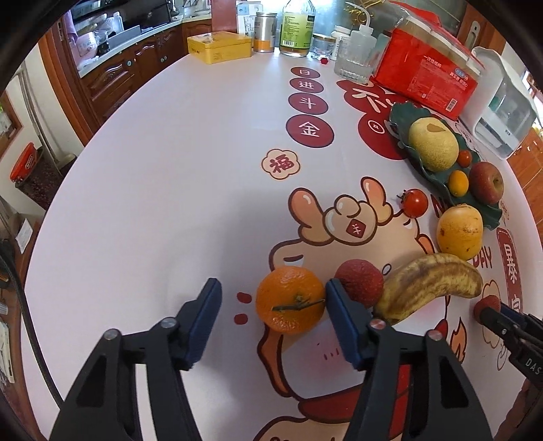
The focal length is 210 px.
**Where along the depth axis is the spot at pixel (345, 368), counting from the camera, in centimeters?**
11.3 centimeters

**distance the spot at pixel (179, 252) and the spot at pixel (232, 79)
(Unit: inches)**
11.5 inches

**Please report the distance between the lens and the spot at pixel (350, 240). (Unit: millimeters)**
156 millimeters

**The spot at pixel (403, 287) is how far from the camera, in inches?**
4.3 inches

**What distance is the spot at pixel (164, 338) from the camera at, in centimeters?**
6.3 centimeters

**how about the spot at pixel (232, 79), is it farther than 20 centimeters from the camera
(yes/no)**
yes

